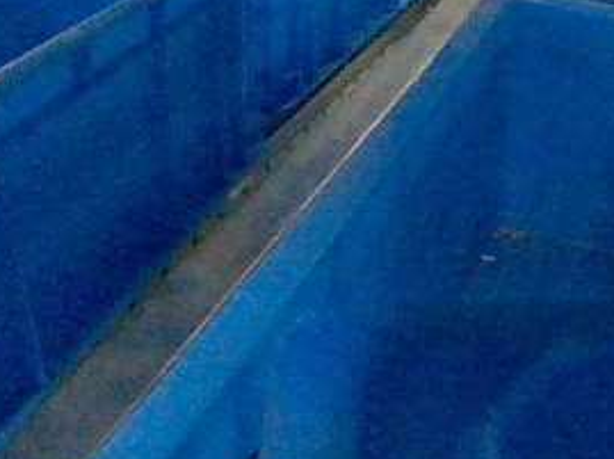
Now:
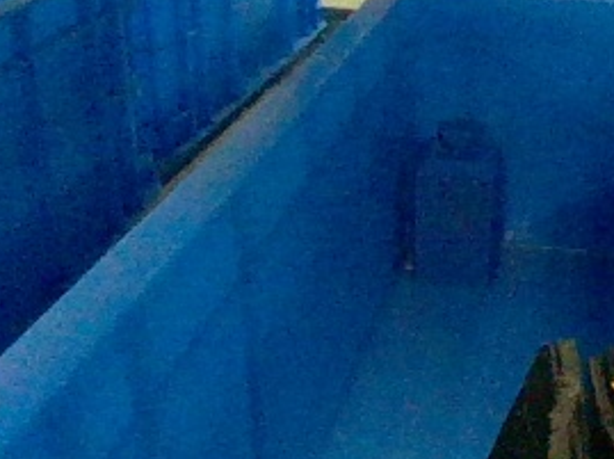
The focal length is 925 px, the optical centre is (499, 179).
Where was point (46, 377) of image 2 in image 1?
[174, 428]
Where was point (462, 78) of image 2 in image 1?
[553, 86]
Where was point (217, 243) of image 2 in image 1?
[316, 288]
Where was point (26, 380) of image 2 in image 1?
[158, 429]
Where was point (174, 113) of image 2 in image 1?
[283, 71]
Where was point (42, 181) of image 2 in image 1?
[163, 146]
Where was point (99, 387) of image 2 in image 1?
[212, 430]
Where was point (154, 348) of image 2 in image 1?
[256, 387]
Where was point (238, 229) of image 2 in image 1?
[334, 270]
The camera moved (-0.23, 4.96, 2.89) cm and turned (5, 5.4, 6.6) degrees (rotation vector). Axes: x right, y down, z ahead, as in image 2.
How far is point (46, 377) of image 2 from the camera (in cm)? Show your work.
Match in image 1: (174, 428)
Lens distortion: small
Corrected for the turn = (174, 428) rotated by (-5, -5.4, -6.6) degrees = (99, 572)
Disparity in y = 572 − 377 = 195 px
Pixels from centre = 572 − 179 = 393 px
Depth = (focal length × move down − pixels from centre × move ahead) ÷ disparity = (925 × 4.96 − 393 × 2.89) ÷ 195 = (4588 − 1135.77) ÷ 195 = 3452.23 ÷ 195 = 17.7 cm
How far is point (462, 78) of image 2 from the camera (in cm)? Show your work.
Match in image 1: (553, 86)
Lens distortion: small
Corrected for the turn = (553, 86) rotated by (-5, -5.4, -6.6) degrees = (459, 166)
Disparity in y = 166 − 78 = 88 px
Pixels from centre = 166 − 179 = -13 px
Depth = (focal length × move down − pixels from centre × move ahead) ÷ disparity = (925 × 4.96 − (-13) × 2.89) ÷ 88 = (4588 − (-37.57)) ÷ 88 = 4625.57 ÷ 88 = 52.6 cm
